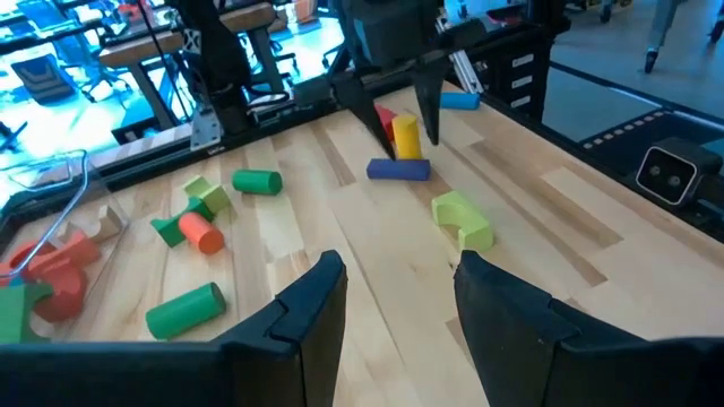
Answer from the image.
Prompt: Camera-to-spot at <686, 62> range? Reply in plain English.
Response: The spot at <686, 62> sits 7 ft from the camera.

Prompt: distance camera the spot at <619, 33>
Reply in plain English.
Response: The spot at <619, 33> is at a depth of 8 ft.

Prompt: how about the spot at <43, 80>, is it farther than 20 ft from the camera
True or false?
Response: false

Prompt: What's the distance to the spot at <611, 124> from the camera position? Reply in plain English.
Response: The distance from the camera to the spot at <611, 124> is 6 ft.

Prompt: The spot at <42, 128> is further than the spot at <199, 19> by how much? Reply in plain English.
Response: The spot at <42, 128> is more remote from the camera than the spot at <199, 19> by 9 ft.

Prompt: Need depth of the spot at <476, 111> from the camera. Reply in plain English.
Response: The distance from the camera to the spot at <476, 111> is 2 ft.

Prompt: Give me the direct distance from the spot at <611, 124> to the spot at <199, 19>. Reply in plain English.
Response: The spot at <611, 124> and the spot at <199, 19> are 6 ft apart.

